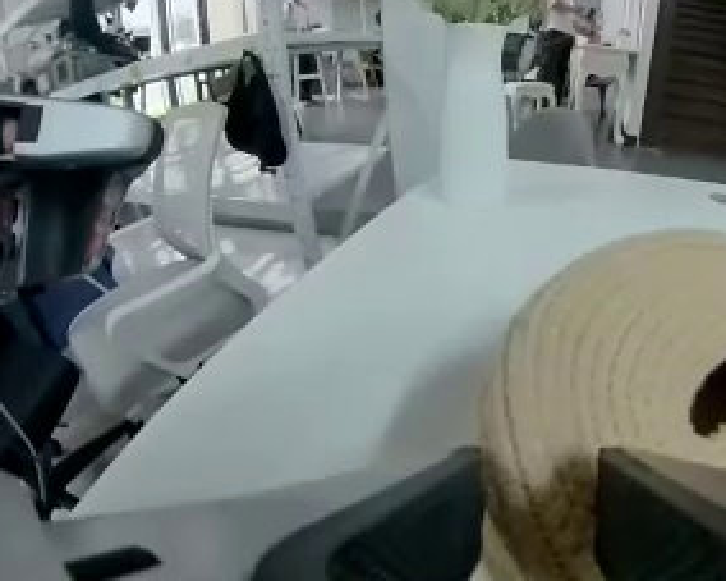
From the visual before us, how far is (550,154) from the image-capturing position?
1065 mm

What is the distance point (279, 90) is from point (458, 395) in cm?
87.1

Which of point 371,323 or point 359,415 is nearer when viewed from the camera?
point 359,415

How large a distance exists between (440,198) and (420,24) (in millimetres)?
828

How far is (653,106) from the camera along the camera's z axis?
210.5 centimetres

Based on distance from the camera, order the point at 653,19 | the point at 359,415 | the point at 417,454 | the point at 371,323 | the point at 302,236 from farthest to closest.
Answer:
the point at 653,19 > the point at 302,236 > the point at 371,323 > the point at 359,415 > the point at 417,454

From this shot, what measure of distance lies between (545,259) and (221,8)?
7454 mm

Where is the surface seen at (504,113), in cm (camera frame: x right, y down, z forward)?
(16.3, -22.4, 43.6)

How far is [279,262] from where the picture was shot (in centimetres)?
157.4

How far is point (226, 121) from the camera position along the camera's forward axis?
92.1 cm

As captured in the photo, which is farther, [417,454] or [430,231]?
[430,231]

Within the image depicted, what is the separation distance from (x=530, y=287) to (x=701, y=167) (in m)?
2.709

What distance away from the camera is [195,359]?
3.088 feet

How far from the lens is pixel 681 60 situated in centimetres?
230.9

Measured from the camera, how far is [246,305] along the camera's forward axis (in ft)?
3.251

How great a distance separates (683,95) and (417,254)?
3483mm

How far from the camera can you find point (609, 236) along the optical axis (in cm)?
38.8

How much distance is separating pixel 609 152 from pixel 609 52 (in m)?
0.783

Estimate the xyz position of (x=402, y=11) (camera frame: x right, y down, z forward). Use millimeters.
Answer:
(53, -843, 1051)

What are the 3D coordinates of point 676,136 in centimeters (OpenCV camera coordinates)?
(231.8, -123.3, 216.1)

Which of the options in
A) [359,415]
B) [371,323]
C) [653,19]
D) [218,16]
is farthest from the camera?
[218,16]

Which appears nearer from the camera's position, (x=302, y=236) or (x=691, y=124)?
(x=302, y=236)

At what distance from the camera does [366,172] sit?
4.340 feet
